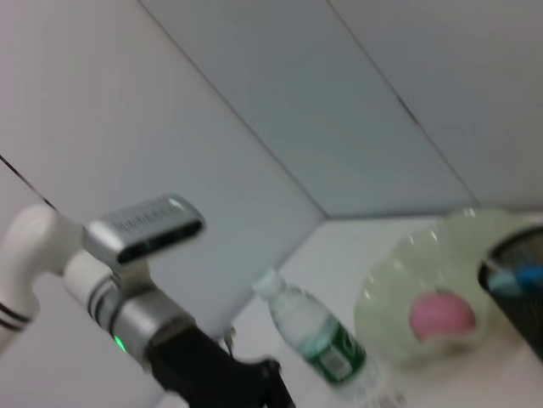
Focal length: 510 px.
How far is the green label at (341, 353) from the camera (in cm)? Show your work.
True size ≈ 5.2 cm
Edges: (322, 375), (355, 340)
Size in the image = √((355 - 322)² + (375 - 340)²) = 48 px
Distance from the camera = focal length × true size / size in the image = 510 × 5.2 / 48 = 55.2 cm
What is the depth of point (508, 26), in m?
0.480
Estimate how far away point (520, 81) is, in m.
0.514
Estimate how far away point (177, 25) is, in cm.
91.4
